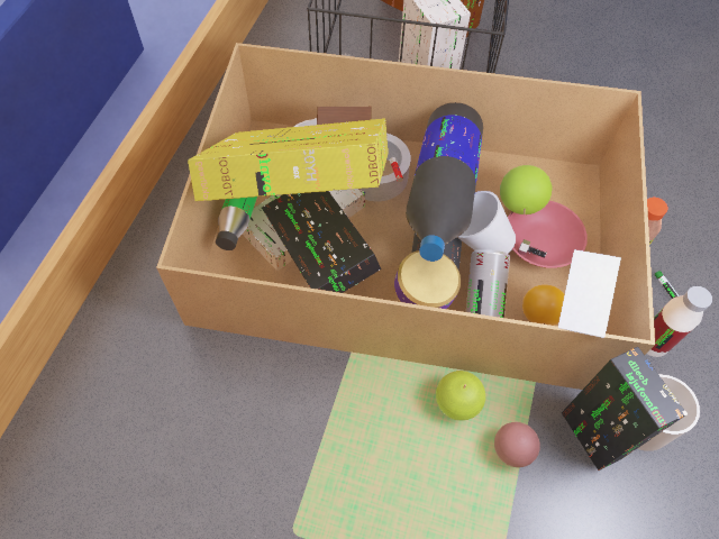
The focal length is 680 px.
Quick one: depth of the cup at <495, 231>?
Options: 94.6 cm | 173.9 cm
94.6 cm
Compute the depth of the bottle at <445, 177> in camera coordinates.
Options: 193.9 cm | 89.7 cm
89.7 cm
Tell me how far into the scene the box at <621, 409> sits, measured from the camera.
Options: 77.4 cm | 133.7 cm | 230.9 cm | 398.9 cm
77.4 cm
Which object, the surface at <451, 386> or the surface at <620, 139>, has more distance to the camera?
Options: the surface at <620, 139> | the surface at <451, 386>
the surface at <620, 139>
